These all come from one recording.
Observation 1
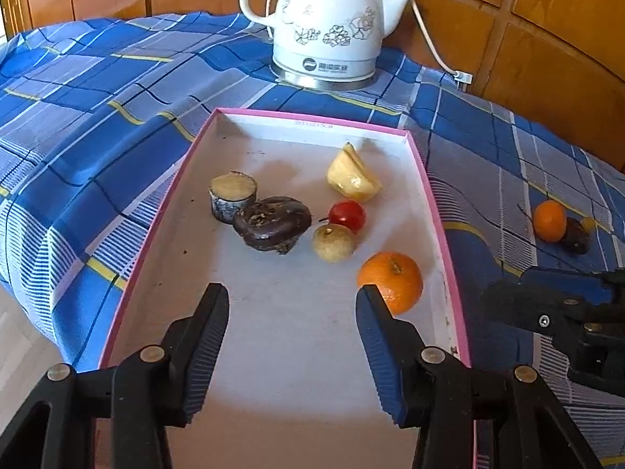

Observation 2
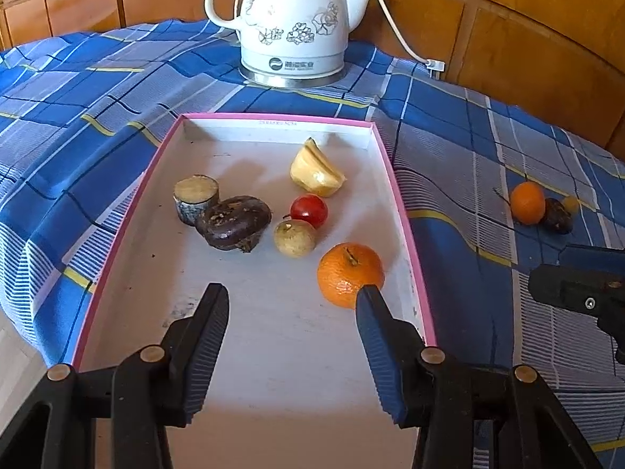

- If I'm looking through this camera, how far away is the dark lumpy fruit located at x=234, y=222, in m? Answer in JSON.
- {"result_m": 0.199}
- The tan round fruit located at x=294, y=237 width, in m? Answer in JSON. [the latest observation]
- {"result_m": 0.028}
